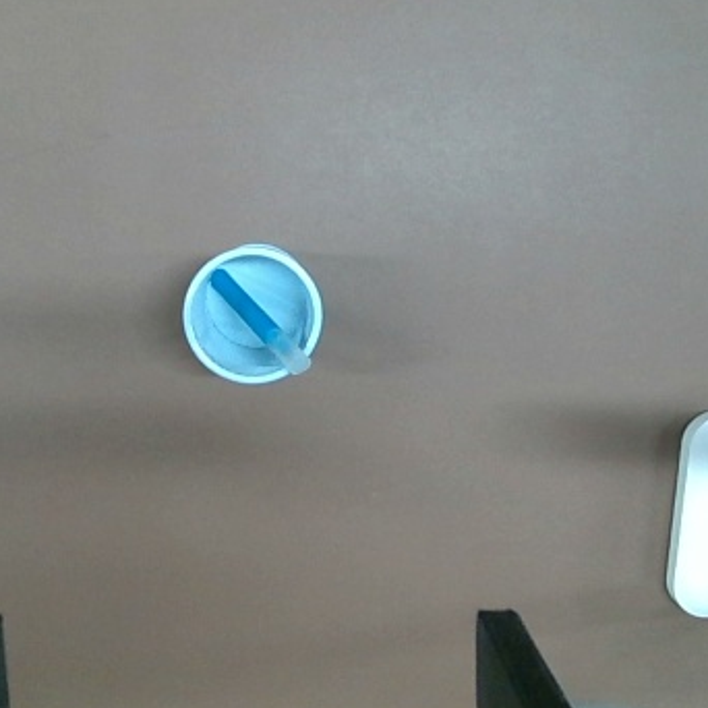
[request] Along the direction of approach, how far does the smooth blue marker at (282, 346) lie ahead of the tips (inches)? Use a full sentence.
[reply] Ignoring sideways offset, the smooth blue marker at (282, 346) is ahead of the fingertips along the gripper's axis by 14.1 in.
